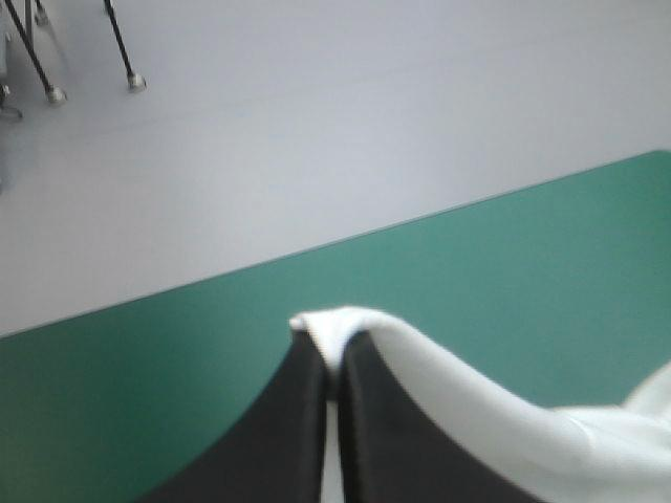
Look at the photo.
nearest to cam (the spot at (543, 190)|the spot at (630, 319)):
the spot at (630, 319)
est. distance the spot at (365, 359) to the spot at (78, 431):
0.55m
excess range of the spot at (521, 361) relative to the spot at (365, 359):
0.49m
3D dist the spot at (543, 190) to the spot at (521, 361):
0.30m
the spot at (297, 436) depth (from camera):
0.07m
the spot at (337, 248) camera distance:
0.71m
